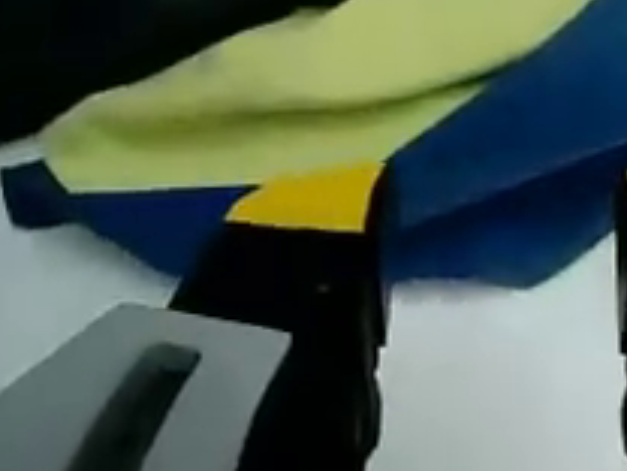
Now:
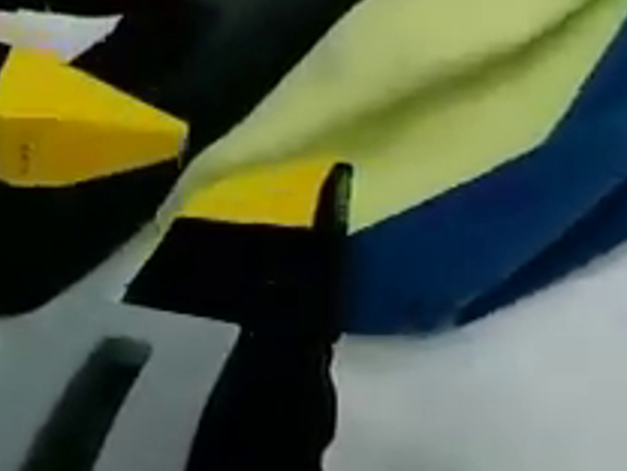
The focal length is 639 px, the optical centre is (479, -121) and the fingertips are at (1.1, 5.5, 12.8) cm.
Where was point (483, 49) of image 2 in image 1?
[333, 98]
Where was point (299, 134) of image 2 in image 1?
[174, 108]
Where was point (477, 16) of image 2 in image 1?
[332, 71]
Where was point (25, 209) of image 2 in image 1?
out of view
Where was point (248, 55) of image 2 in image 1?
[146, 39]
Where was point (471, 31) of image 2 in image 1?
[327, 81]
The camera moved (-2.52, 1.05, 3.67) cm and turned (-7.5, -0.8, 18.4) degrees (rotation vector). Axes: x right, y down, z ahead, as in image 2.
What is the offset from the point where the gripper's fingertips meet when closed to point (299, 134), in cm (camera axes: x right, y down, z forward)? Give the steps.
Match in image 1: (174, 108)
Lens distortion: too large to triangulate
Estimated depth ≈ 14.7 cm
Right of the camera ≈ -4.5 cm
Down from the camera ≈ 6.4 cm
From the fingertips = (right, down, depth) - fingertips = (-4.5, 6.4, 14.7) - (1.1, 5.5, 12.8) = (-5.6, 0.9, 1.9) cm
Is that point where the fingertips would close? no
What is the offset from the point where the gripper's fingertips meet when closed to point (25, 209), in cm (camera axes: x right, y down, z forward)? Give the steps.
Match in image 1: out of view, so can't triangulate
Estimated depth ≈ 13.6 cm
Right of the camera ≈ -13.6 cm
Down from the camera ≈ 9.9 cm
From the fingertips = (right, down, depth) - fingertips = (-13.6, 9.9, 13.6) - (1.1, 5.5, 12.8) = (-14.7, 4.4, 0.8) cm
Is that point where the fingertips would close? no
